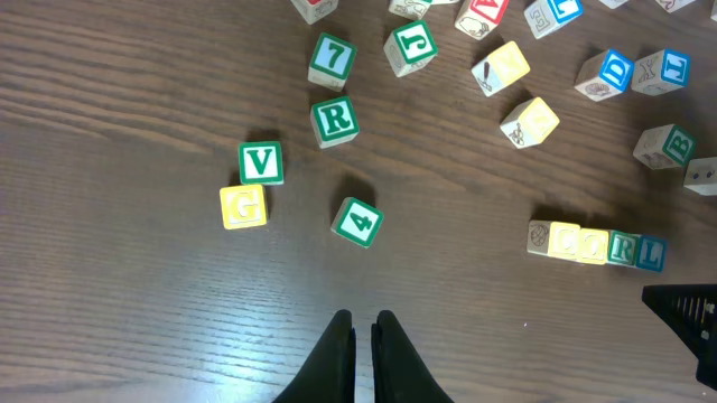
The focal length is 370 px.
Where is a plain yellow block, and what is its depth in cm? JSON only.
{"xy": [242, 197], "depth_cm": 26.4}
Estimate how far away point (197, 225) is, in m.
0.29
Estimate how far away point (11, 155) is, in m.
0.26
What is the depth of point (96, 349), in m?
0.27
